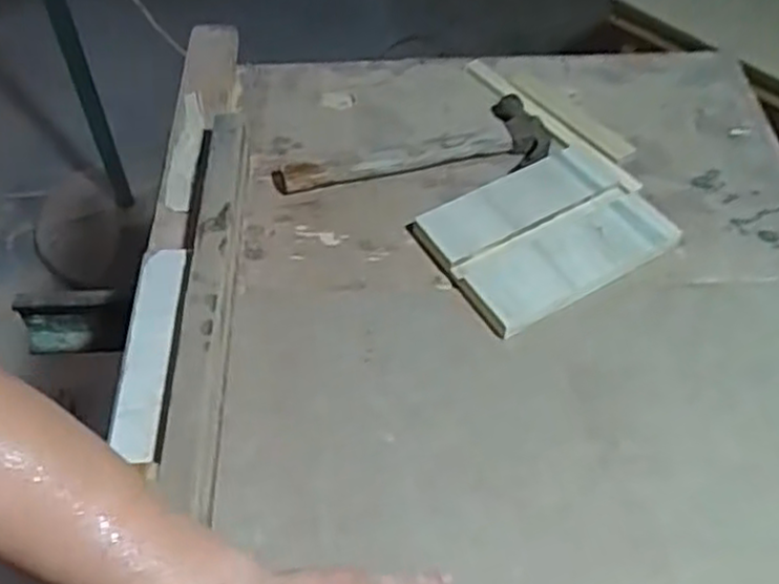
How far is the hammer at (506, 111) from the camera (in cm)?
76.8
